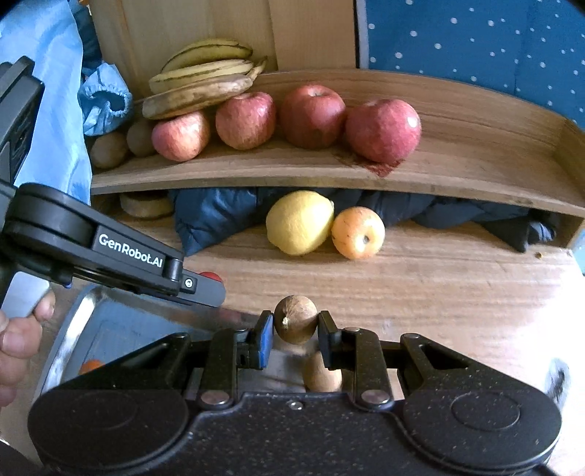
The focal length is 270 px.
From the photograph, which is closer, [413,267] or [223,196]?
[413,267]

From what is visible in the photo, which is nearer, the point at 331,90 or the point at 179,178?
the point at 331,90

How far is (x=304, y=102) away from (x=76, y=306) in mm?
312

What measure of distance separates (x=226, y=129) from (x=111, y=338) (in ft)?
0.766

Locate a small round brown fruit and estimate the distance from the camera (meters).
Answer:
(295, 319), 0.134 meters

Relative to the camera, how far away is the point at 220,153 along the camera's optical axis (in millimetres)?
275

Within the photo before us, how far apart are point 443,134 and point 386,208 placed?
12.3 centimetres

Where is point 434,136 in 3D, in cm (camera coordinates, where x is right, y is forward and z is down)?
(15.6, 25.9, -13.0)

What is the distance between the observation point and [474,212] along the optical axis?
0.240 metres

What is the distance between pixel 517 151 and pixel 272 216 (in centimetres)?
30.4

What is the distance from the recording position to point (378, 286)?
0.748 ft

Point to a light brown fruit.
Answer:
(322, 371)

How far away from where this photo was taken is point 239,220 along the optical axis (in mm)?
275

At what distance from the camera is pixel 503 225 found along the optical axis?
0.234 m

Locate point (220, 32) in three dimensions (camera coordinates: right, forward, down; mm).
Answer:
(-85, 230, -251)

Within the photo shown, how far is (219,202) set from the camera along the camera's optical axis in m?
0.262

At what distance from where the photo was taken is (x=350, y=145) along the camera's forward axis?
233 mm

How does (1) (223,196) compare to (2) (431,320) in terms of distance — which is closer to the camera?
(2) (431,320)

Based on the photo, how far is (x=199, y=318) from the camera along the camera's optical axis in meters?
0.213
